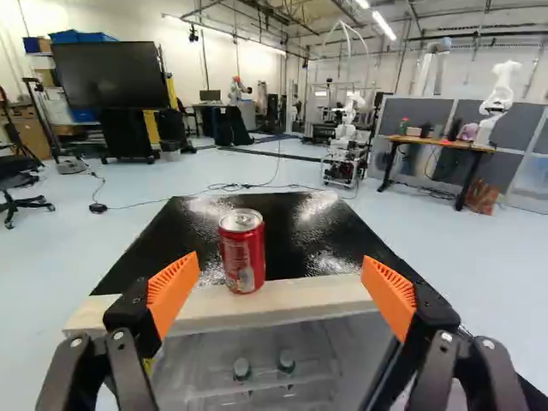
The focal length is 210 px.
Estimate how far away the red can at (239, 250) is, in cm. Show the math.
True span: about 5.5 cm
Edge pixels: (220, 251), (263, 250)
Apparent span = sqrt((263 - 220)^2 + (251 - 250)^2) = 43 px
Distance = focal length * true span / apparent span = 210 * 5.5 / 43 = 26.9 cm
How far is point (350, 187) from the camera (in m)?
2.914
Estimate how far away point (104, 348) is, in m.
0.101
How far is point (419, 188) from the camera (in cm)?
302.2
